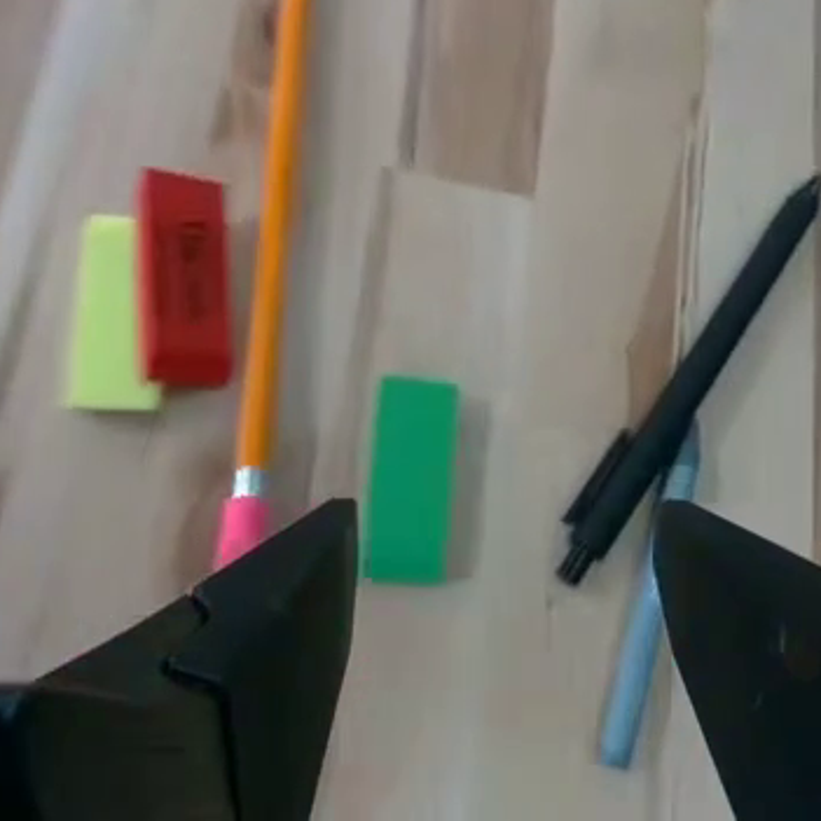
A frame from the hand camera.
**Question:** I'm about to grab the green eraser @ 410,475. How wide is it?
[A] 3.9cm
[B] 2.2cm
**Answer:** B

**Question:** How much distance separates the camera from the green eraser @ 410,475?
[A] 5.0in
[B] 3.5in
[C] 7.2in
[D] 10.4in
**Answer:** C

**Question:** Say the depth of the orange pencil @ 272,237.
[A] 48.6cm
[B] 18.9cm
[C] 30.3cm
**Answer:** B

